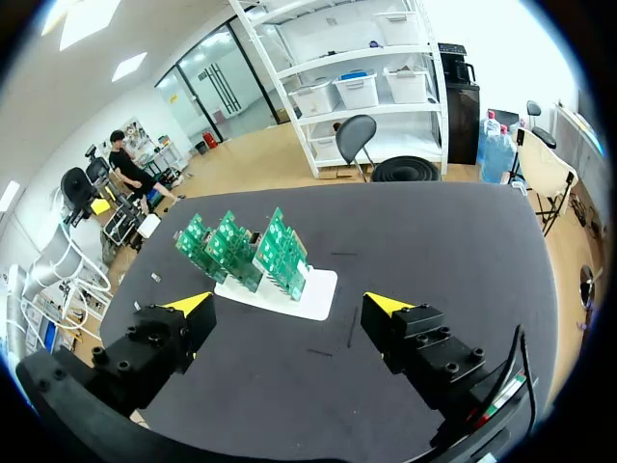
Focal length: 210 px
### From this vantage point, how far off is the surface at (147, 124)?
306.0 cm

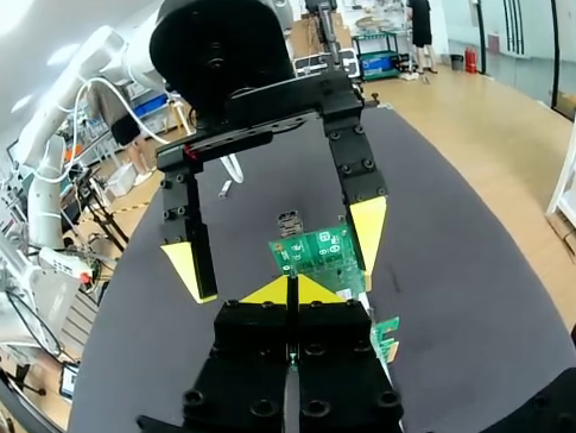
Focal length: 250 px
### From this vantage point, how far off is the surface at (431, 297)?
23.7 cm

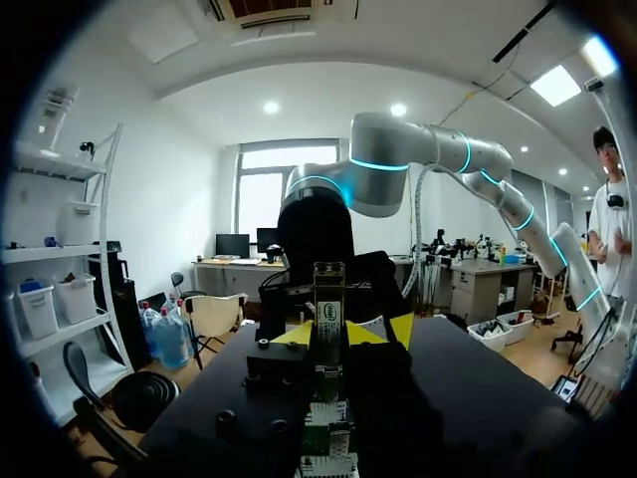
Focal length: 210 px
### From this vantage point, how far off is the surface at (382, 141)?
27.4 cm

